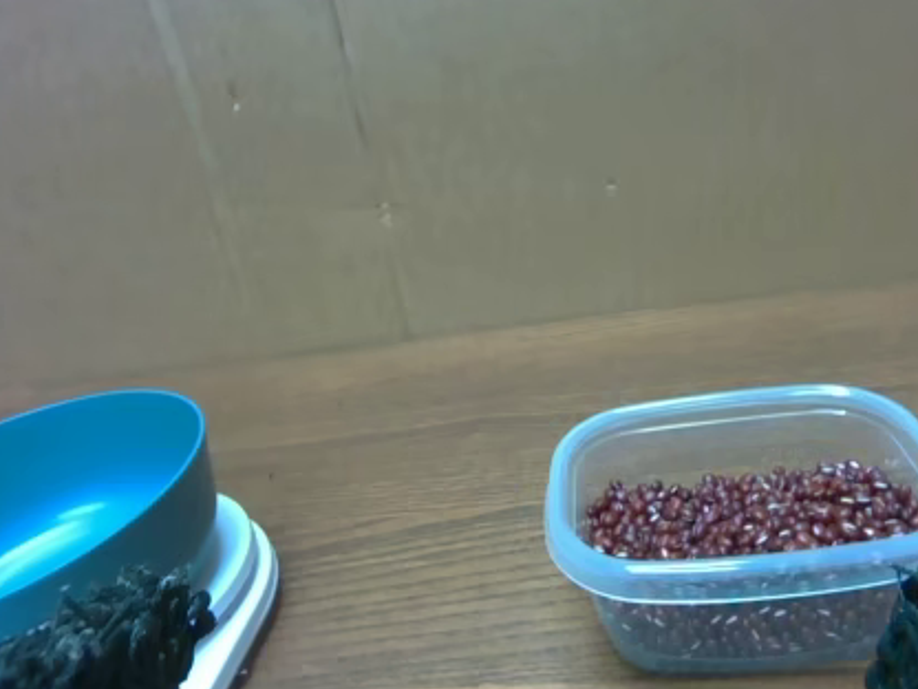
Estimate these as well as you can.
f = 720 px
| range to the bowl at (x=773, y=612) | 26 centimetres |
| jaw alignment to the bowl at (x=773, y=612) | 8 centimetres right, 12 centimetres down |
